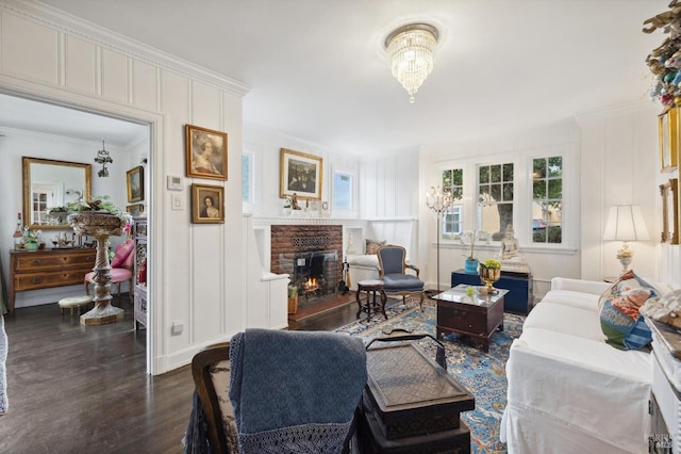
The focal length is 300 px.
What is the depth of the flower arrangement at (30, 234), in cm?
450.4
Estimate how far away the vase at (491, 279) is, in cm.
333.7
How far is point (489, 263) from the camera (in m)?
3.31
